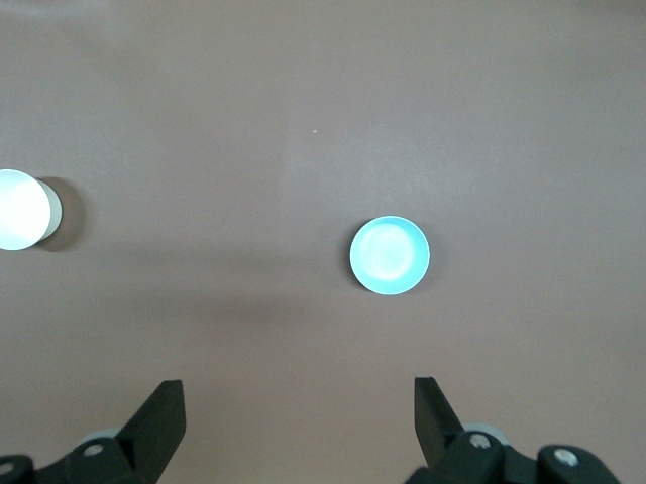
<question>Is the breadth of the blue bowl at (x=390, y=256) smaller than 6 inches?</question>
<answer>Yep</answer>
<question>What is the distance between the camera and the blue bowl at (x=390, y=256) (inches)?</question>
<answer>It's 24.4 inches away.</answer>
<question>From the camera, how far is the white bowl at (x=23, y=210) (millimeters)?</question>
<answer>Around 588 millimeters.</answer>
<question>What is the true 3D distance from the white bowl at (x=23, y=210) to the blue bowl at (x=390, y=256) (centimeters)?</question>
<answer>~56.6 centimeters</answer>
